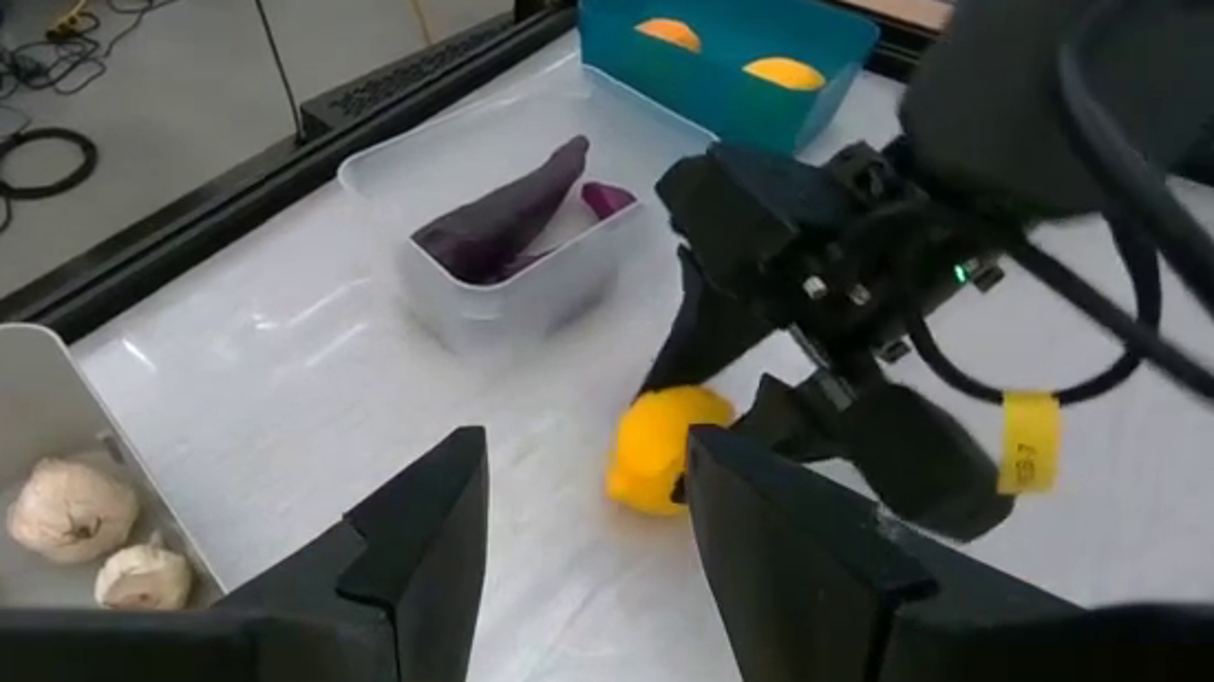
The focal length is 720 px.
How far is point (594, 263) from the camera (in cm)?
37.2
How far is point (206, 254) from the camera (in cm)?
42.3
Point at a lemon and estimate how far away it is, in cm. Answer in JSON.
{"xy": [672, 29], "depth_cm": 51.0}
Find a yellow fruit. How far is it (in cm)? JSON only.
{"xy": [652, 438], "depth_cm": 30.1}
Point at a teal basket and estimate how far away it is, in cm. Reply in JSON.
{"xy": [755, 23], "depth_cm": 54.4}
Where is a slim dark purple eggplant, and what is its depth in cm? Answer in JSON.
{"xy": [475, 239], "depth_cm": 37.8}
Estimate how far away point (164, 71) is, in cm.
219.5
